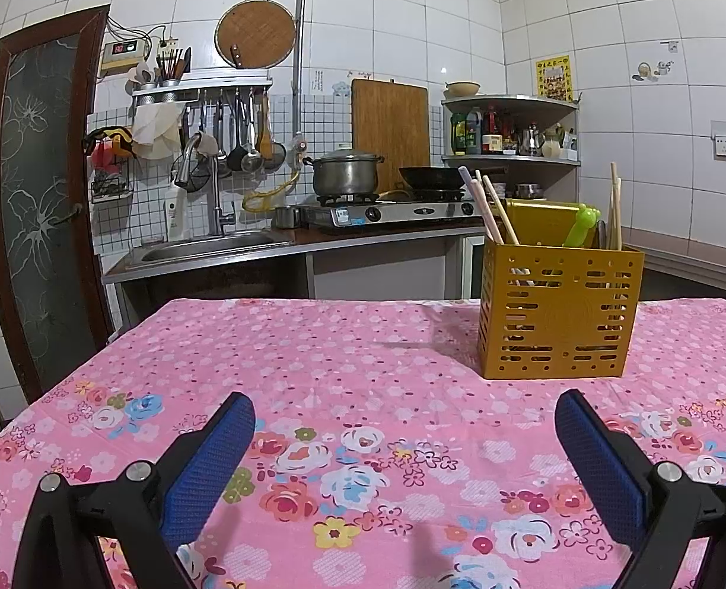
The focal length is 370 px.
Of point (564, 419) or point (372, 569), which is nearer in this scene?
point (564, 419)

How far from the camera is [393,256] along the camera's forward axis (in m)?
1.282

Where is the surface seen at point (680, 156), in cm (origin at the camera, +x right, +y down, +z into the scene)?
(141.5, -64.0, 110.0)

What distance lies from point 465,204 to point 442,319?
1.038 metres

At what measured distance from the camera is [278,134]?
1466 millimetres

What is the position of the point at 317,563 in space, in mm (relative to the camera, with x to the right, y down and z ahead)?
(-28, 141, 154)

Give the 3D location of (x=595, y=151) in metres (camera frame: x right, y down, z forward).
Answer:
(1.192, -0.753, 1.523)

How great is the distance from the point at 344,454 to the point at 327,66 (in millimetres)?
1719

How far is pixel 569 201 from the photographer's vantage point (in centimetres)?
174.6

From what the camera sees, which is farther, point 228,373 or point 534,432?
point 228,373

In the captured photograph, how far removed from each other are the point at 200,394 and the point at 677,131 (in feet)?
6.333

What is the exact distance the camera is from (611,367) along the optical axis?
0.995 ft

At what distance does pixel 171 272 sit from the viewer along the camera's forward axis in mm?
907

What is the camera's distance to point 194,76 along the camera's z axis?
1222mm

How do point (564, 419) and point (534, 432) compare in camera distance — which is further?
point (534, 432)

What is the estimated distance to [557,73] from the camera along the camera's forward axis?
158.8 cm

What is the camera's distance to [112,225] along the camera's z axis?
4.131 ft

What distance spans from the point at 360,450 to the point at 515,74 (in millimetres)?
2388

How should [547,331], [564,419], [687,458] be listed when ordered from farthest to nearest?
[547,331] > [687,458] > [564,419]

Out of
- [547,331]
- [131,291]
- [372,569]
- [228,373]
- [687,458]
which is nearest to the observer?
[372,569]

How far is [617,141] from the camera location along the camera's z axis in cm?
139.0

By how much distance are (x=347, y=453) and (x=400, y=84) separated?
1839 millimetres

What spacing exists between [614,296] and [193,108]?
5.092 ft
